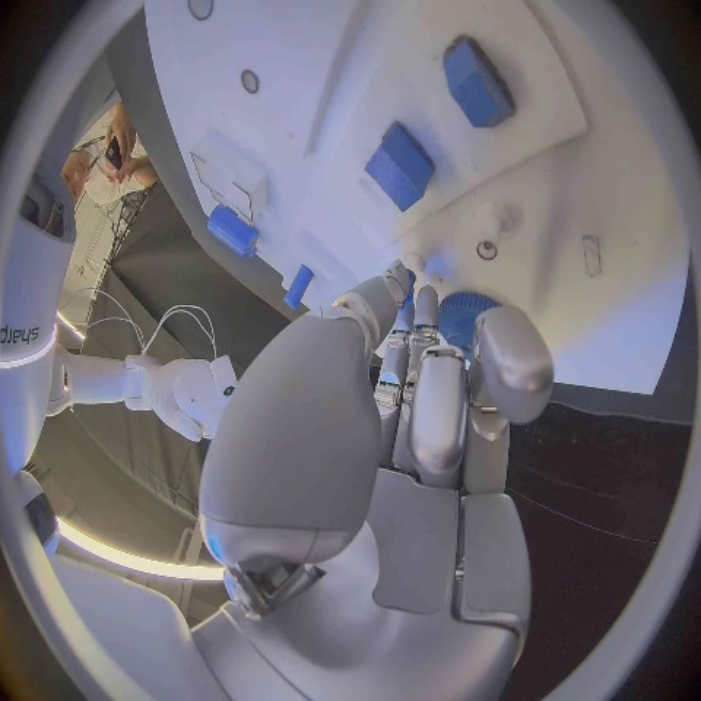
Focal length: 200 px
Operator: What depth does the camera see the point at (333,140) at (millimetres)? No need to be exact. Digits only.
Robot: 80
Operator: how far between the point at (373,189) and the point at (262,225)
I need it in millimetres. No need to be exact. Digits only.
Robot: 160
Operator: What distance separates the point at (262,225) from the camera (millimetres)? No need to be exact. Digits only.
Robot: 195
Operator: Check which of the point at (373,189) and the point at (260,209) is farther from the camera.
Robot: point at (260,209)
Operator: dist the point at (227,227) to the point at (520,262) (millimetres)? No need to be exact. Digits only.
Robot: 276
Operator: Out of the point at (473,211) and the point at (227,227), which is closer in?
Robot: point at (473,211)
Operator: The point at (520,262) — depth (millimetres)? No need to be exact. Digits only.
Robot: 75
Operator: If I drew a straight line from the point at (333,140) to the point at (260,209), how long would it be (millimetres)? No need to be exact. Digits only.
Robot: 108
